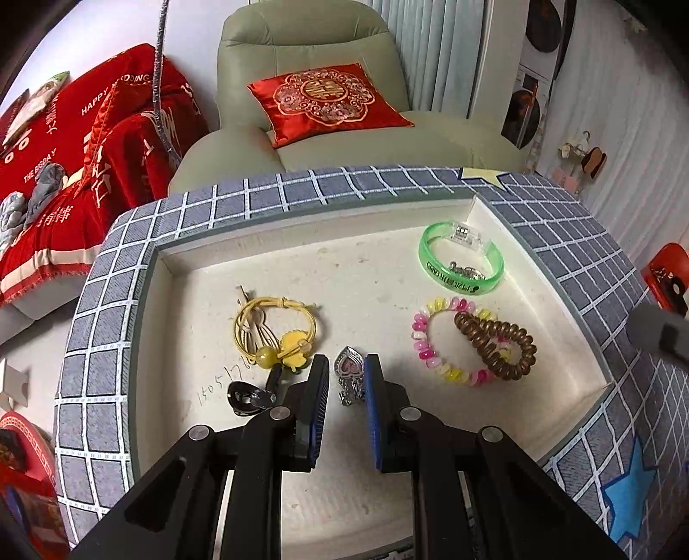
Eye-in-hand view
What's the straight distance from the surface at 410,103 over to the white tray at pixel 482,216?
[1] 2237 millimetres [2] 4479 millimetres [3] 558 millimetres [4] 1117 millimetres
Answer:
4
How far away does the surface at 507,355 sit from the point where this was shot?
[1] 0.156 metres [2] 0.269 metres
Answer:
1
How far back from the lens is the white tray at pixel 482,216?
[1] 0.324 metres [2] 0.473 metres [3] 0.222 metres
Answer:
3
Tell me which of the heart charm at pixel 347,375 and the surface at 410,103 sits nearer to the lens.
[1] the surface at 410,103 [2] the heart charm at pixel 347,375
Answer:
2
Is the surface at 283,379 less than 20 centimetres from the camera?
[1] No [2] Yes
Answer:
2
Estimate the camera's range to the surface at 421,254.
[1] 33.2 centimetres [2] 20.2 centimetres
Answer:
2
